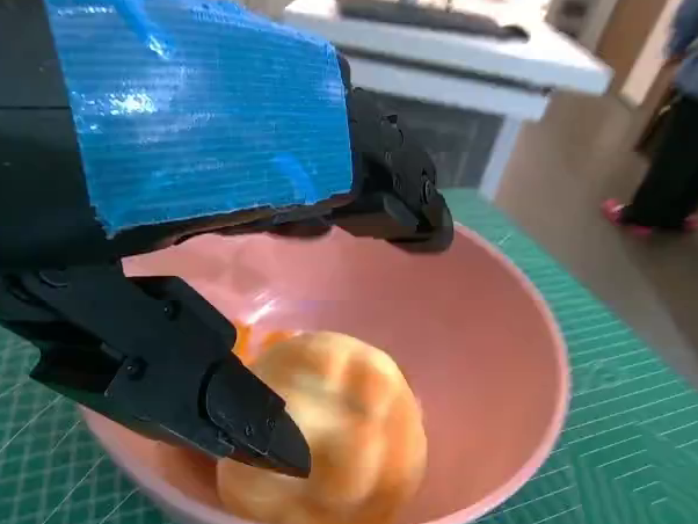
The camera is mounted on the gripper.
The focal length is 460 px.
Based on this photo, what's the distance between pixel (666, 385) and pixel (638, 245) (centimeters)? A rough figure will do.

Looks like 211cm.

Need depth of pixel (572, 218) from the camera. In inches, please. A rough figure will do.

That's 87in.

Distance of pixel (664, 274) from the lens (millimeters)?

About 1919mm.

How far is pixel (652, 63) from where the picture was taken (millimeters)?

3428mm from the camera.

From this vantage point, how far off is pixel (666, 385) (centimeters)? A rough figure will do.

It's 31cm away.

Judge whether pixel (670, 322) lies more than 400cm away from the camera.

No

